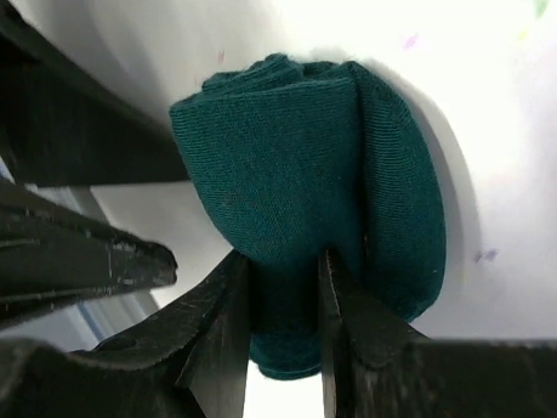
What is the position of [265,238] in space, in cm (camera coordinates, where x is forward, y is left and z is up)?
(12.1, 0.3, -0.7)

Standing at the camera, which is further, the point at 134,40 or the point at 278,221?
the point at 134,40

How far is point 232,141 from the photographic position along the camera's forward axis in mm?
112

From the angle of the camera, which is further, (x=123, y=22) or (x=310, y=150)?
(x=123, y=22)

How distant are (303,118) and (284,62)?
0.063 ft

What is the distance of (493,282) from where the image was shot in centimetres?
13.4

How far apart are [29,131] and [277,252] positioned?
0.113 m

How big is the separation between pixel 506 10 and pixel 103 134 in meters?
0.137

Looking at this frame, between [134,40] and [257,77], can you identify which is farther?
[134,40]

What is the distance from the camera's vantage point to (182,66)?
16.9cm

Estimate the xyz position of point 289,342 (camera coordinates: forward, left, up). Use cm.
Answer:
(13.7, -0.3, -3.8)

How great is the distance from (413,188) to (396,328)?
0.148 ft

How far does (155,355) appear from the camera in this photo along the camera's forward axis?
0.068 meters

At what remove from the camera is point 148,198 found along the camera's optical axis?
0.715 feet

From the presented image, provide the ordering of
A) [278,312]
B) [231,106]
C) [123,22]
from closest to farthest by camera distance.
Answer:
[231,106]
[278,312]
[123,22]

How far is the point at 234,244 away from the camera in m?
0.126

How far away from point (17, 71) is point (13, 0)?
2.93 inches

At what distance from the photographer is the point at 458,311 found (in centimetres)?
14.6

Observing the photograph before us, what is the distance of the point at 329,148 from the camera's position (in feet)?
0.383

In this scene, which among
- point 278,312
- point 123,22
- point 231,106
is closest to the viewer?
point 231,106

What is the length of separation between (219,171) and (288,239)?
2.4 centimetres

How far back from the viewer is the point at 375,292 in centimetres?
13.5

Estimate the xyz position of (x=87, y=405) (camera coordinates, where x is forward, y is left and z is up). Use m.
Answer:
(0.046, 0.018, -0.018)
